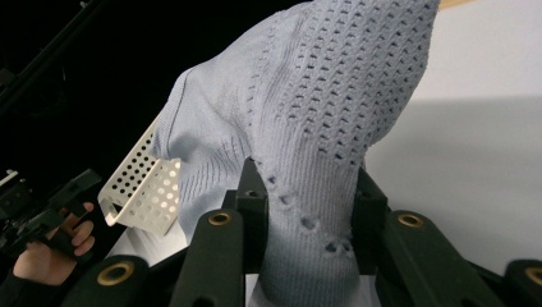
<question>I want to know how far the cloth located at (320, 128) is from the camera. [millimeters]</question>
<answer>76</answer>
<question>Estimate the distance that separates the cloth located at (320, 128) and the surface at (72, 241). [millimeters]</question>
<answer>489</answer>
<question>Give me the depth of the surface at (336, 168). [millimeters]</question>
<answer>76</answer>
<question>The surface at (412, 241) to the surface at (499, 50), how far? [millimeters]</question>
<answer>241</answer>
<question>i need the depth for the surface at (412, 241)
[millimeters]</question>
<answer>61</answer>
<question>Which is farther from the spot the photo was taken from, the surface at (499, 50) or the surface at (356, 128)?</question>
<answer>surface at (499, 50)</answer>
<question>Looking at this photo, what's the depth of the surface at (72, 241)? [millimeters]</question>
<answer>421</answer>
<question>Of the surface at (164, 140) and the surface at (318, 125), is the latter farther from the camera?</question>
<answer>No</answer>
